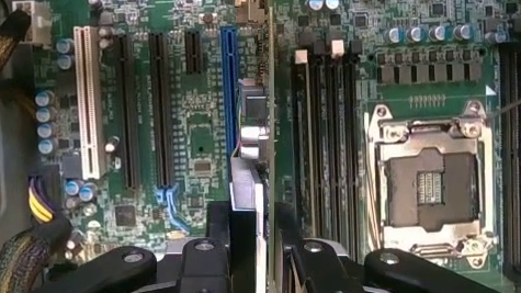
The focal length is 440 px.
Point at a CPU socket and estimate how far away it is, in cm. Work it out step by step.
Position in the image: (427, 189)
Edges: (368, 187), (493, 184)
Apparent span = √((493 − 368)² + (187 − 184)²) = 125 px
True span ≈ 7.6 cm
Depth = focal length × true span ÷ apparent span = 440 × 7.6 ÷ 125 = 26.8 cm
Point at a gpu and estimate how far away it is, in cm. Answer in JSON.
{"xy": [248, 182], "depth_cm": 15.9}
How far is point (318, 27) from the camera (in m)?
0.251
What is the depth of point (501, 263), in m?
0.259
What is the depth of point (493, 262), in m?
0.258
